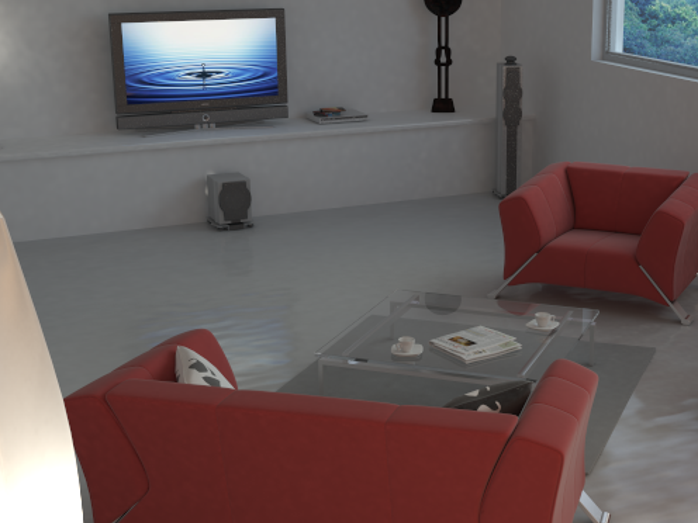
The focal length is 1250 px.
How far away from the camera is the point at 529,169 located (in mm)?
10778

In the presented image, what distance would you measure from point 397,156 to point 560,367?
5.78 meters

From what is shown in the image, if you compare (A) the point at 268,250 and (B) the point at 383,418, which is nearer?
(B) the point at 383,418

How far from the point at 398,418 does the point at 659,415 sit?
224 centimetres

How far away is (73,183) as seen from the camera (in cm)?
936

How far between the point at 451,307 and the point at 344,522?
98.3 inches

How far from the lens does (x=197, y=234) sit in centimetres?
945

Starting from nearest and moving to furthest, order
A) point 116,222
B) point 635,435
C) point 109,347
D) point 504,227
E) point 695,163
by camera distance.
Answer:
point 635,435 → point 109,347 → point 504,227 → point 695,163 → point 116,222

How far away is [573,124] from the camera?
1005 centimetres

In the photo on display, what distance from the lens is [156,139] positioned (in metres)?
9.60

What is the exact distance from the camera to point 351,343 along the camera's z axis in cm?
615

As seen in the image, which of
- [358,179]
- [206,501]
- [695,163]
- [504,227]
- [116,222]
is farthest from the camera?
[358,179]

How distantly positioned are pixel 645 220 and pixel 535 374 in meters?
2.44

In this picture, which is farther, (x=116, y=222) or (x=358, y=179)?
(x=358, y=179)

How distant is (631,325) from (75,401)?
3790 mm

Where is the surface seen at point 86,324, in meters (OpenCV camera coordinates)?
(-1.52, 0.37, 7.47)

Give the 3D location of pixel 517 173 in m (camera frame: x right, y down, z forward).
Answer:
(1.40, -0.73, 10.34)

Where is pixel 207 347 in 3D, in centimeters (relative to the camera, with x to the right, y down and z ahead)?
(-57, 35, 514)

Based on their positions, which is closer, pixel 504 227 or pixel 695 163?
pixel 504 227

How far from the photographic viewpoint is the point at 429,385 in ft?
20.8

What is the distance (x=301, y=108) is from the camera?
34.5 ft

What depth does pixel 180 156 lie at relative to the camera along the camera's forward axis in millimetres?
9605

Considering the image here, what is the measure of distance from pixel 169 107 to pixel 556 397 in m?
6.12
